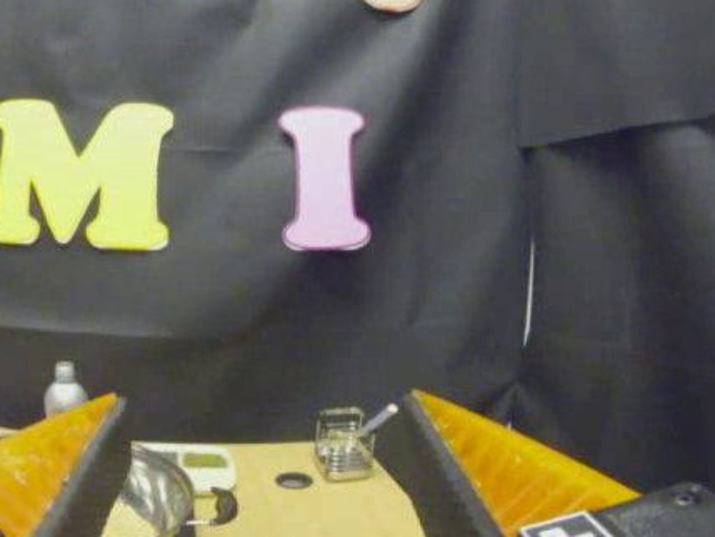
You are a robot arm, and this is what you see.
Check: point (27, 411) nearer than 0.66 m to camera? Return a boolean. -> False
How do point (80, 24) and point (344, 19) compare, which is closer to the camera? -> point (80, 24)
Which lies at a shorter distance from the camera: point (570, 372) or point (15, 374)? -> point (15, 374)
